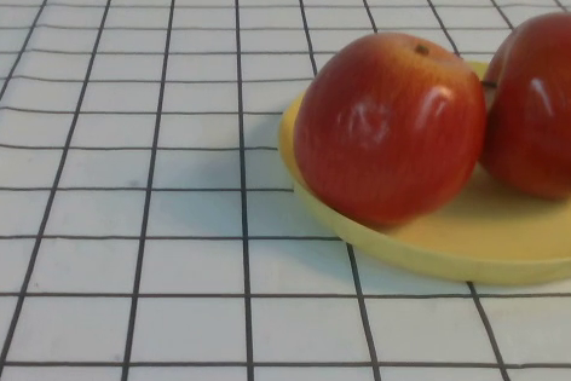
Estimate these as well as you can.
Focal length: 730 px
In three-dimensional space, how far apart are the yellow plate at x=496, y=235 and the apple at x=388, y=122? The distance is about 85 millimeters.
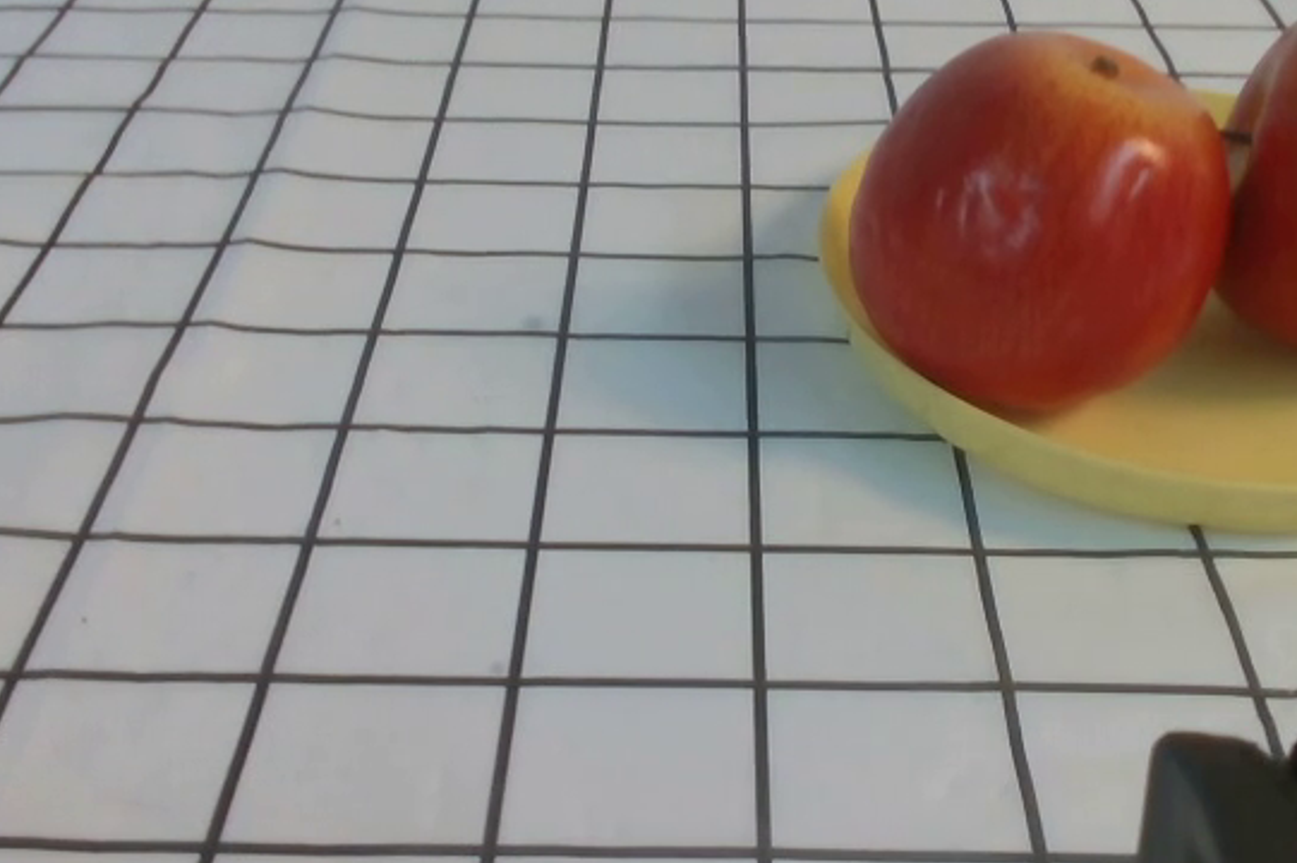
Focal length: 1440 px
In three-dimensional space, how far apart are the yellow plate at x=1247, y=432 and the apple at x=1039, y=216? The distance is about 85 millimeters.
